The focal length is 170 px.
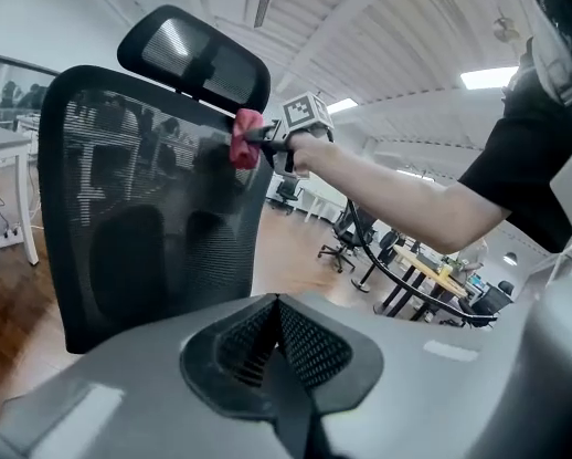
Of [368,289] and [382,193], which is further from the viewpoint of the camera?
[368,289]

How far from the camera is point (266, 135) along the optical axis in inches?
12.79

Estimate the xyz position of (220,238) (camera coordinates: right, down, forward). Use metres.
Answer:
(-0.138, 0.020, 0.338)

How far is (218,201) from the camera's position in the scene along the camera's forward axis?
322 millimetres

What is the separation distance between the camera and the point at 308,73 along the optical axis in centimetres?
233.3

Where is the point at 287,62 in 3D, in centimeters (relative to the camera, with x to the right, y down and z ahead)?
(8.8, -293.7, 217.3)

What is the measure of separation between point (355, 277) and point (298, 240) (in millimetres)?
1025

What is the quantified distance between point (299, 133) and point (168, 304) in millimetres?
416

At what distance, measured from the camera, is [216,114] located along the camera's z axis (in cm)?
28.3

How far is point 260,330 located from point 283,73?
4020 millimetres

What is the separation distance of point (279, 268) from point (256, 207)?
1.483 m

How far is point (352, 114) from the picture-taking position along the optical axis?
114.49 inches

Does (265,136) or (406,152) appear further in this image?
(406,152)

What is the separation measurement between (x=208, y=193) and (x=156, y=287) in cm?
20.2

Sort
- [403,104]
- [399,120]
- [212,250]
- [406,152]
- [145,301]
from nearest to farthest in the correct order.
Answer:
[145,301], [212,250], [403,104], [399,120], [406,152]

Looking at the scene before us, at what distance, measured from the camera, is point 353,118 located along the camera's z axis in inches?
114.72

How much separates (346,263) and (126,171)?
279.4cm

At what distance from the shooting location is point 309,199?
4096mm

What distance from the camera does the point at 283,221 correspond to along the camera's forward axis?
3268 millimetres

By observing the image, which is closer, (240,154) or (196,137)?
(196,137)

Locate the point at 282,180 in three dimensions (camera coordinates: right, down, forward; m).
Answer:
(-0.081, -1.113, 3.727)

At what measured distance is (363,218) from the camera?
2.016 m

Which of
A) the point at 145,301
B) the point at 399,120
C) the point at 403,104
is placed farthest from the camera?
the point at 399,120
